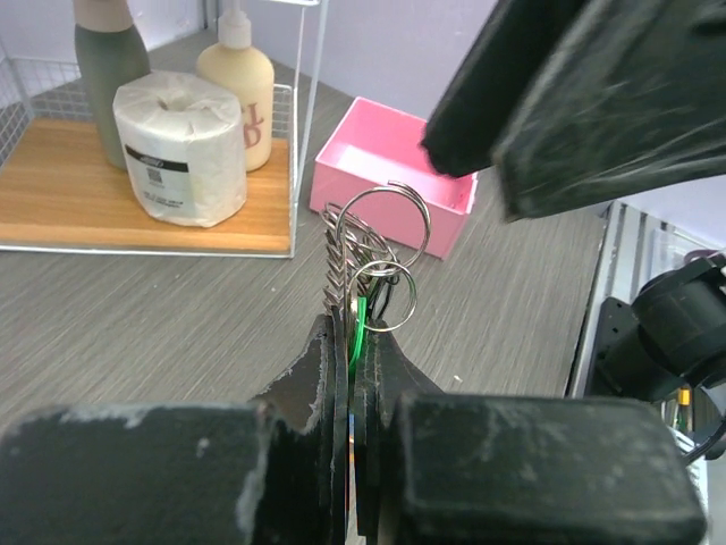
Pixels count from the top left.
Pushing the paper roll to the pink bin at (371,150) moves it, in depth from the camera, farther
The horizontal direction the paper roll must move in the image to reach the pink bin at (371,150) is right.
